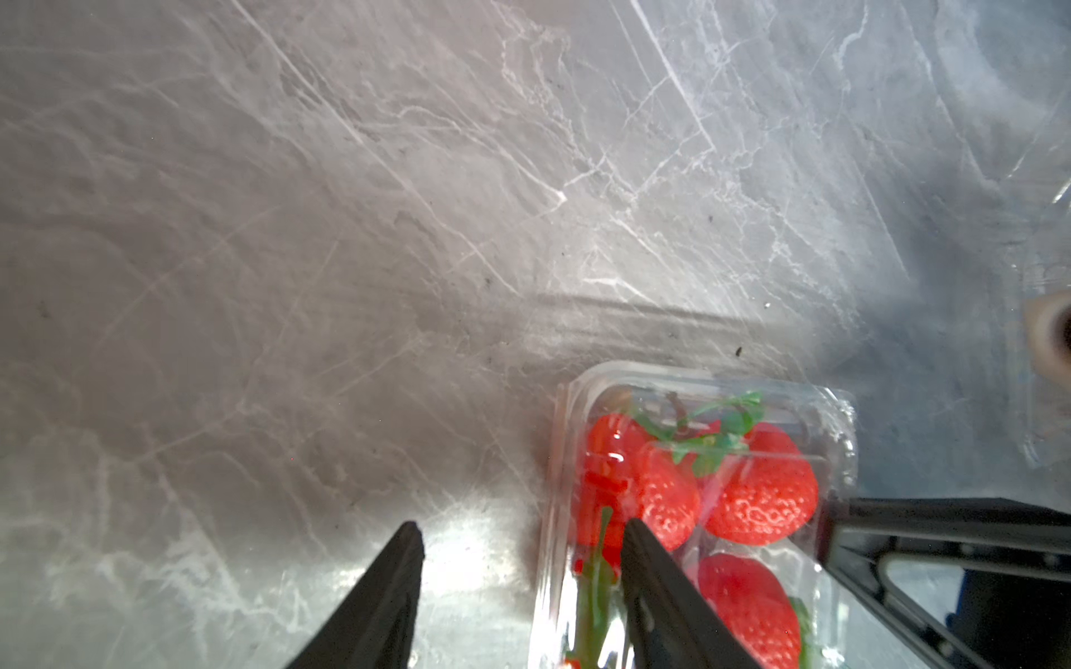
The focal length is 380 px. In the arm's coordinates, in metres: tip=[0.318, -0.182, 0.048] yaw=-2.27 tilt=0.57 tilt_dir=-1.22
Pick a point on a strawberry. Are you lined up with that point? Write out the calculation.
Strawberry: pixel (764, 489)
Spot straight below the gripper: (496, 488)
Offset right in the picture ≈ 0.088 m
Offset up in the picture ≈ -0.001 m
Picture right, in the arm's axes = (cos(yaw), sin(yaw)) = (cos(-2.27), sin(-2.27)) = (-0.644, -0.765)
Picture up, in the arm's axes = (-sin(yaw), cos(yaw)) = (0.765, -0.644)
Move = offset right × picture right + offset up × picture up = 0.088 × (-0.644, -0.765) + (-0.001) × (0.765, -0.644) = (-0.057, -0.067) m
New position = tip + move = (0.318, -0.182) + (-0.057, -0.067) = (0.261, -0.249) m
Distance to move = √((-0.057)² + (-0.067)²) = 0.088 m
Lined up (within 0.02 m)? 0.088 ≥ 0.02, so no
